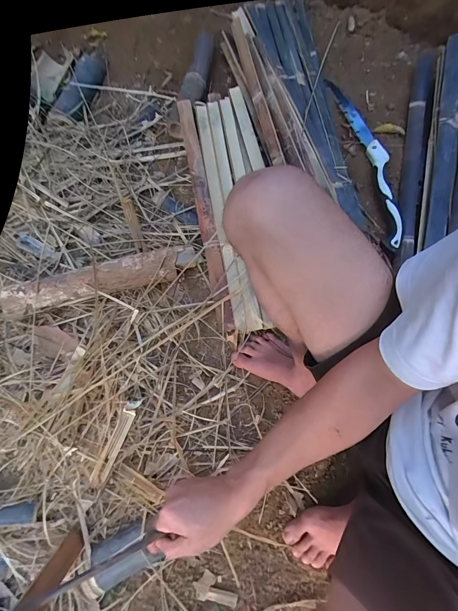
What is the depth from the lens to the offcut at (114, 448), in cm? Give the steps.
Edges: (131, 410), (93, 487)
Actual size parallel to the image plane ≈ 16.7 cm
Apparent size = sqrt((131 - 93)^2 + (487 - 410)^2) = 86 px
Focal length ≈ 310 px
Depth = focal length * actual size / apparent size = 310 * 16.7 / 86 = 60.2 cm
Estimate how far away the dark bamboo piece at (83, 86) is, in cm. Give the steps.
Edges: (100, 53), (66, 116)
Actual size parallel to the image plane ≈ 21.4 cm
Apparent size = sqrt((100 - 66)^2 + (116 - 53)^2) = 72 px
Depth = focal length * actual size / apparent size = 310 * 21.4 / 72 = 92.1 cm
